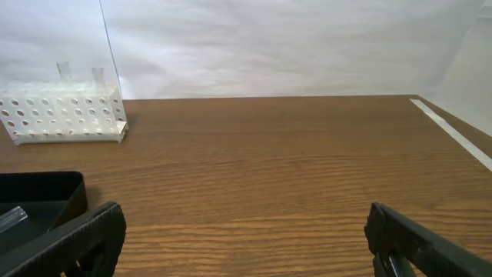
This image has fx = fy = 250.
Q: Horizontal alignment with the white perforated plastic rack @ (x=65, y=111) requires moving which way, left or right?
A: Left, that's it.
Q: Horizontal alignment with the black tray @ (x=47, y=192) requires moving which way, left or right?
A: Left, that's it.
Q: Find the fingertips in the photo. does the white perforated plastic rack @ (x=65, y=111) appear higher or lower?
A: The white perforated plastic rack @ (x=65, y=111) is higher in the photo.
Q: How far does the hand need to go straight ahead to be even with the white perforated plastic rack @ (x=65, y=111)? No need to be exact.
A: 28 cm from the fingertips.
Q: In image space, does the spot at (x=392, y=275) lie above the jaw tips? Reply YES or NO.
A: NO.
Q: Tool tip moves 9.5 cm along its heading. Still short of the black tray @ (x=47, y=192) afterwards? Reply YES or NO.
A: YES
